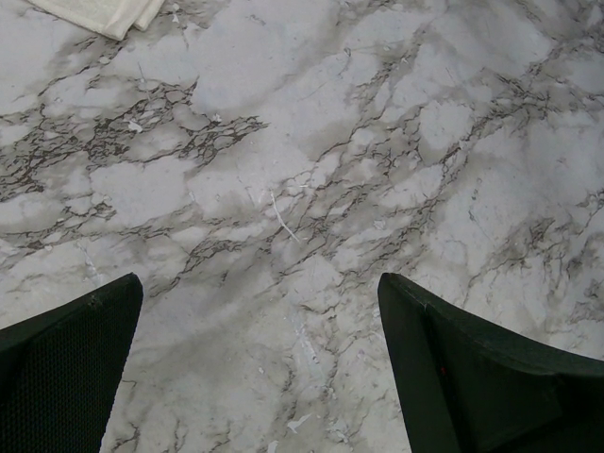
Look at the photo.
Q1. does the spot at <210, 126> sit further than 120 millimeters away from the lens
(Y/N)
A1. Y.

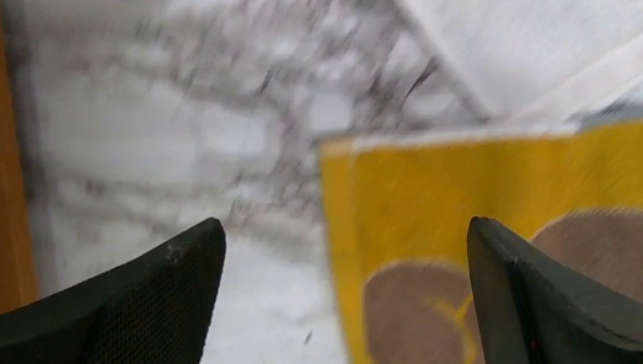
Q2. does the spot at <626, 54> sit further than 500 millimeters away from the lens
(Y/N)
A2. N.

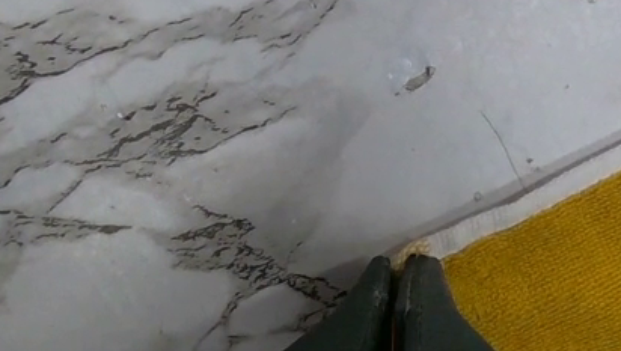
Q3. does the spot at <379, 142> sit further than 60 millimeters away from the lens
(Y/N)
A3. Y.

